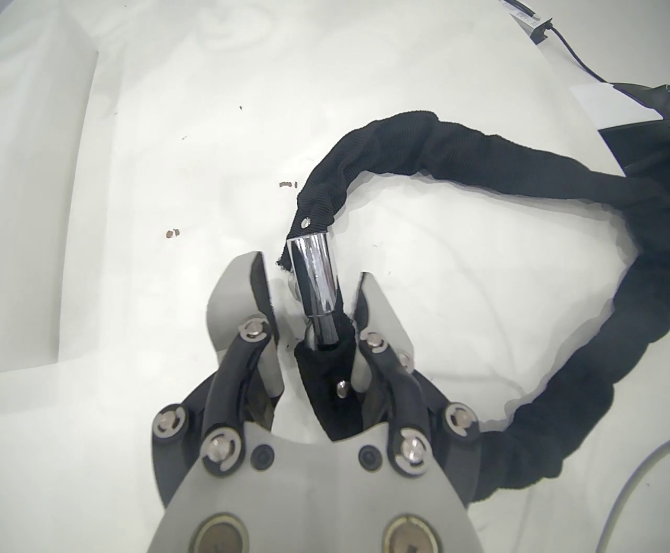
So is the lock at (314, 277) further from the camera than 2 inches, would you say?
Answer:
yes
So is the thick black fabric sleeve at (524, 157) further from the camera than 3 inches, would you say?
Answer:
yes
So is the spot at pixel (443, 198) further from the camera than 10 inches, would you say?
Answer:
no
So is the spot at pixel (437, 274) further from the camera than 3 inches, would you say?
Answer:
yes
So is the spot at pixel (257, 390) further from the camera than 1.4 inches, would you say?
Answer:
yes
